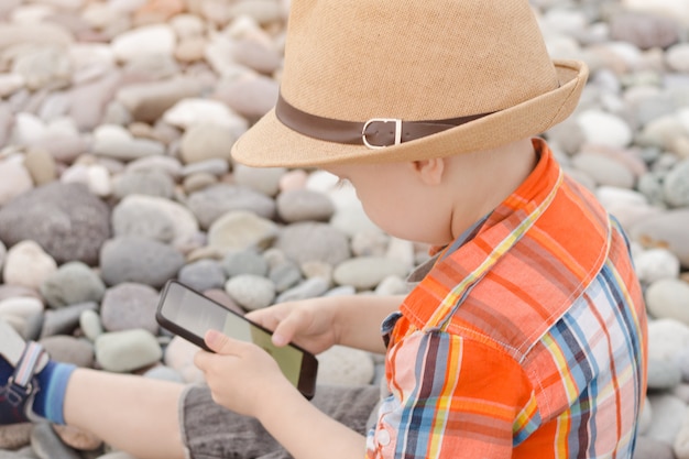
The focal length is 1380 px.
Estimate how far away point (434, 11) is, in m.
0.862
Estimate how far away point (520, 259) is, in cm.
88.2
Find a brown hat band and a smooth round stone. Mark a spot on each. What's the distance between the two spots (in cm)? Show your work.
Brown hat band: at (363, 130), depth ≈ 88.1 cm
Smooth round stone: at (228, 203), depth ≈ 156.2 cm
Gap across the image ≈ 14.8 cm
Depth gap = 156.2 - 88.1 = 68.1 cm
Total distance = sqrt(gap across the image^2 + depth gap^2) = sqrt(14.8^2 + 68.1^2) = 69.7 cm
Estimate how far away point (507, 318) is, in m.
0.860
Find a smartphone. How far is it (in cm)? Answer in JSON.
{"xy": [233, 325], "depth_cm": 107.5}
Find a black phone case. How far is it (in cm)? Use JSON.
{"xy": [199, 341], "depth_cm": 102.0}
